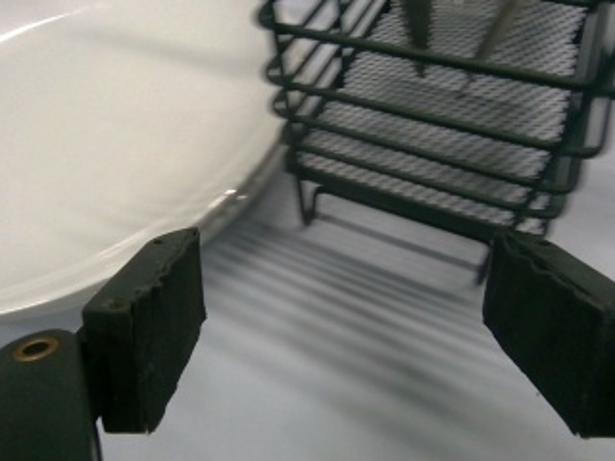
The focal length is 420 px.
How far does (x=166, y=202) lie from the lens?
0.164m

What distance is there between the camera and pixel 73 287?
12.2cm

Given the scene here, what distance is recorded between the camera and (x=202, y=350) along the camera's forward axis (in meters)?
0.135

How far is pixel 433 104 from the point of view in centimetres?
18.1

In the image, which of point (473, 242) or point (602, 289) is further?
point (473, 242)

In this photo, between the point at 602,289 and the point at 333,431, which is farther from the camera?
the point at 333,431

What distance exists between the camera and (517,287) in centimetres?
8.2

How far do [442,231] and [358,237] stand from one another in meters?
0.030

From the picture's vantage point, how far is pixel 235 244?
15.5 cm

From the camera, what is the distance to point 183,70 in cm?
20.5

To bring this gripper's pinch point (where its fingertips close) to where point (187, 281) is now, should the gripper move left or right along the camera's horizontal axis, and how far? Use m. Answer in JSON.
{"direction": "left", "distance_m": 0.033}

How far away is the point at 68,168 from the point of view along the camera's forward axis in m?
0.180

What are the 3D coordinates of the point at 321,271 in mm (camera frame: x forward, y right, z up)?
(146, 5, -14)

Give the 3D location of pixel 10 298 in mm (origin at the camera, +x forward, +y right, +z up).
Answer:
(133, -96, -22)

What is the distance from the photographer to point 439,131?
0.172 metres

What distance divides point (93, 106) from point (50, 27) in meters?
0.066

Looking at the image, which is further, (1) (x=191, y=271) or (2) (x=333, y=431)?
(2) (x=333, y=431)

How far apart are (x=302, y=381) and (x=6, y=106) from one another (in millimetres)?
196

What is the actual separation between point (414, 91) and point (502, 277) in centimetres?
12.5

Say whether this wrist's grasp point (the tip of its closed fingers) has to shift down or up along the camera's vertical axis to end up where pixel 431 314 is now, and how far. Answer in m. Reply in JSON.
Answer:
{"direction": "down", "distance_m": 0.020}

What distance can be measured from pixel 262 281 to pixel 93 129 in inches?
4.50

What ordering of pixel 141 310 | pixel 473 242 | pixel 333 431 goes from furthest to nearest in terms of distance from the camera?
pixel 473 242 → pixel 333 431 → pixel 141 310

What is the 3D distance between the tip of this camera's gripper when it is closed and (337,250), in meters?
0.037

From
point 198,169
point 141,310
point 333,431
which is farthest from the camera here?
point 198,169

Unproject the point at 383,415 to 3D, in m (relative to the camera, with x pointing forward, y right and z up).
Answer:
(0.118, 0.022, -0.053)

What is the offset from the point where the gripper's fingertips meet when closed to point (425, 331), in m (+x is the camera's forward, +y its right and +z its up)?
(0.018, 0.028, -0.025)

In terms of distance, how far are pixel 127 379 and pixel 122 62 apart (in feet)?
0.642
